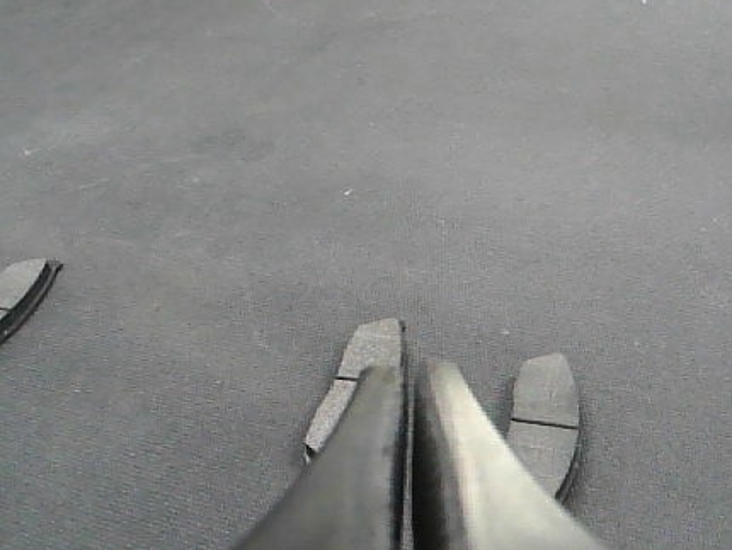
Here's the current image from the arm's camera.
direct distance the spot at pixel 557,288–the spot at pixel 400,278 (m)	0.095
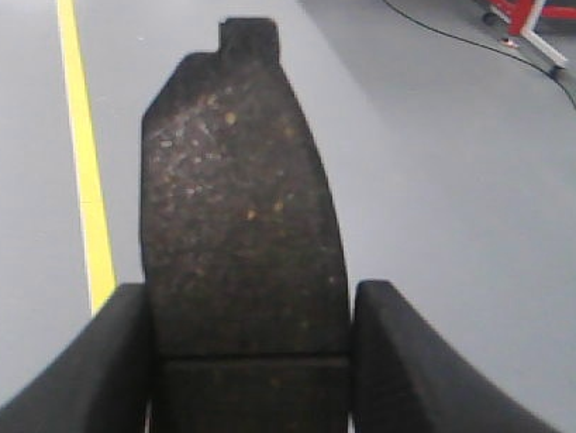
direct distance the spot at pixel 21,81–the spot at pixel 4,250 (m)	0.741
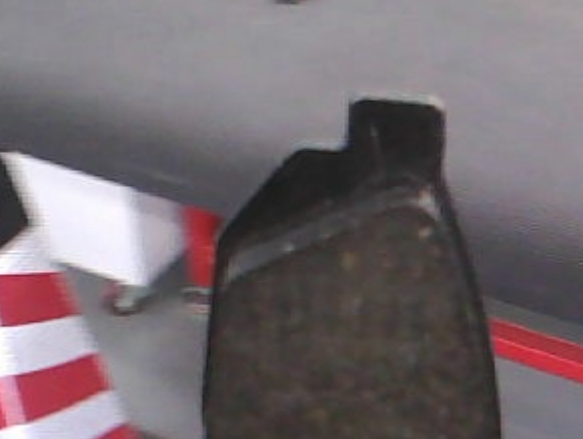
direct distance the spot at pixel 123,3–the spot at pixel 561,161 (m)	0.470
